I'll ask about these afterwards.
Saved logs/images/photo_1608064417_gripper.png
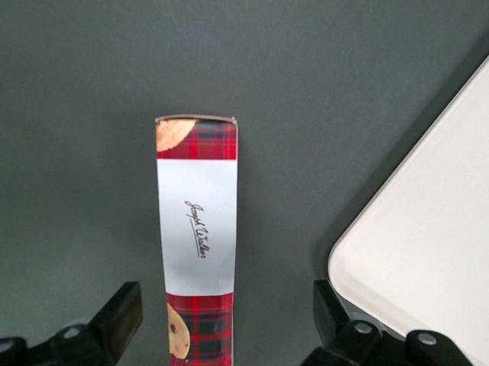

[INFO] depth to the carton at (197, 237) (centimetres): 14.9
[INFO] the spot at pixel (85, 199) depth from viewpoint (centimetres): 23.0
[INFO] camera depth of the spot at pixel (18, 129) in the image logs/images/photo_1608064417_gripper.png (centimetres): 21.6
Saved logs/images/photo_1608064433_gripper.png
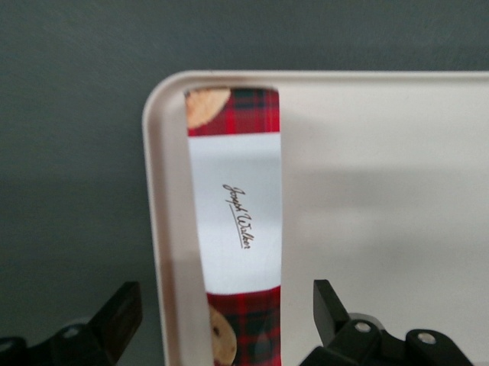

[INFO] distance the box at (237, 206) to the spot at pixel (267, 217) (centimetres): 1.8
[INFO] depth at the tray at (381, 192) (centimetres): 21.6
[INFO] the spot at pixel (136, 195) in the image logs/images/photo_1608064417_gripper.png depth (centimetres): 23.1
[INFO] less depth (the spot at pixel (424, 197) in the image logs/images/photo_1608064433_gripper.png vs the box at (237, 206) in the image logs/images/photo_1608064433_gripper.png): box at (237, 206) in the image logs/images/photo_1608064433_gripper.png
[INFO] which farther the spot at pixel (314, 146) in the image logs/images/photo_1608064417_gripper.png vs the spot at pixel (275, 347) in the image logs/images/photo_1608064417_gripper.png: spot at pixel (275, 347) in the image logs/images/photo_1608064417_gripper.png
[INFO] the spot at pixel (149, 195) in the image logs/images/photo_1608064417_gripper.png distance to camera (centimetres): 23.1
